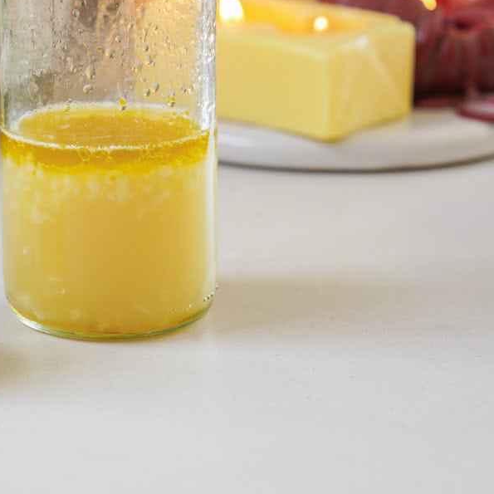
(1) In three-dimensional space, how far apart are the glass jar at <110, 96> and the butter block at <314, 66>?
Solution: roughly 13.6 centimeters
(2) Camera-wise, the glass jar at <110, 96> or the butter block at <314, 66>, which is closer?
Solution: the glass jar
